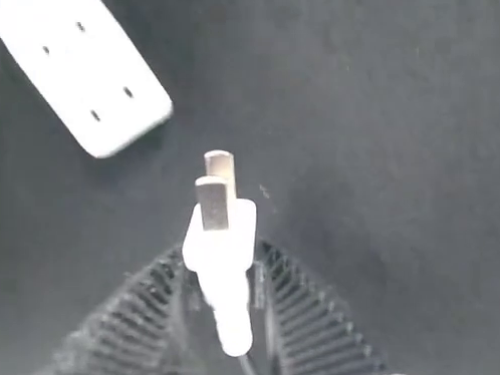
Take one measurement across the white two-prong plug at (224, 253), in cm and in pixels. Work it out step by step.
Real size ≈ 1.8 cm
Endpoints: (183, 252), (253, 254)
Apparent size = sqrt((253 - 183)^2 + (254 - 252)^2) = 70 px
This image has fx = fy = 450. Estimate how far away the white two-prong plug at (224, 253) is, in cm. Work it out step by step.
Depth = focal length * real size / apparent size = 450 * 1.8 / 70 = 11.6 cm
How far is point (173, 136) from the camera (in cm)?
15.8
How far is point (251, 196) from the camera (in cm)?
16.4
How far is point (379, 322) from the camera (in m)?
0.179
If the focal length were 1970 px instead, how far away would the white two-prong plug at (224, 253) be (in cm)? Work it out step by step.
Depth = focal length * real size / apparent size = 1970 * 1.8 / 70 = 50.7 cm
